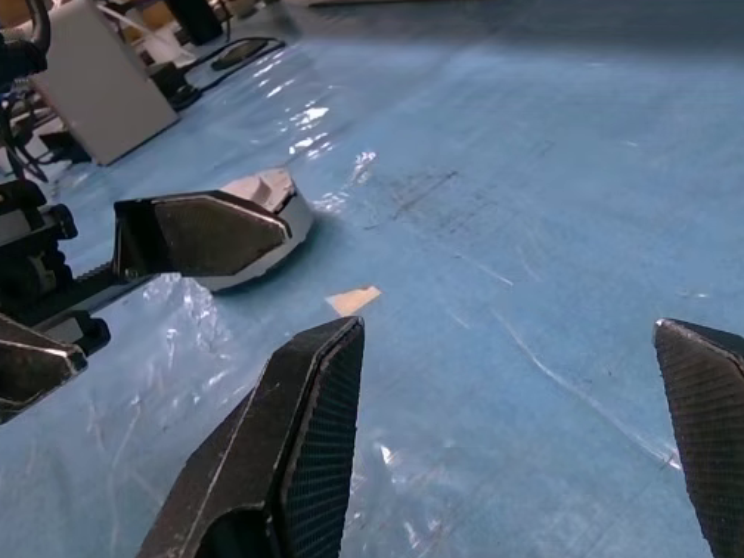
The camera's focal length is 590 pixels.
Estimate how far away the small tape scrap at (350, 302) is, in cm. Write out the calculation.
True span ≈ 2.8 cm
Edges: (333, 308), (380, 294)
Apparent span = √((380 − 333)² + (308 − 294)²) = 49 px
Depth = focal length × true span ÷ apparent span = 590 × 2.8 ÷ 49 = 33.7 cm
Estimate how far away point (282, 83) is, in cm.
76.3
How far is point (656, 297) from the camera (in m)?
0.24
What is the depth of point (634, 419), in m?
0.20
